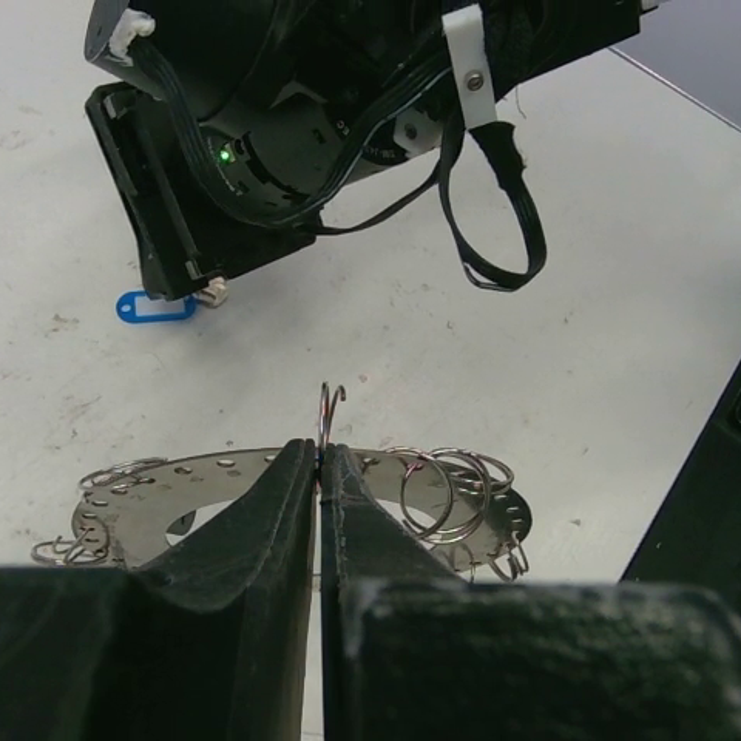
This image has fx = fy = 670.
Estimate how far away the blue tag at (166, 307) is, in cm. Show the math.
Actual size ≈ 4.8 cm
Edges: (116, 307), (195, 307)
Size in pixels = 195 − 116 = 79 px
Distance = focal length × actual size ÷ size in pixels = 670 × 4.8 ÷ 79 = 40.7 cm
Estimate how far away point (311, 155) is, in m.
0.24
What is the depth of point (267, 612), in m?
0.07
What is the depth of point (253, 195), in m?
0.28
